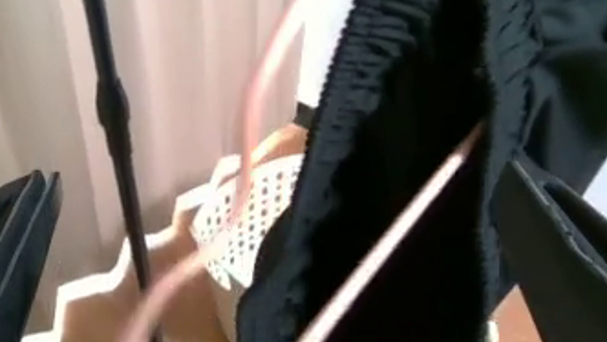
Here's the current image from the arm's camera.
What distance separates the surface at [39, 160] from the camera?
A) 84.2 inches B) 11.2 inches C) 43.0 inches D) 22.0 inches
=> C
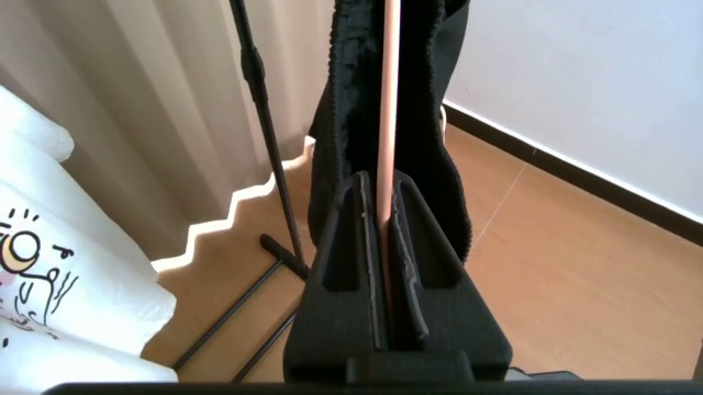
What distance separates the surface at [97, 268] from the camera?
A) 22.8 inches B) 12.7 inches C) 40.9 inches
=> A
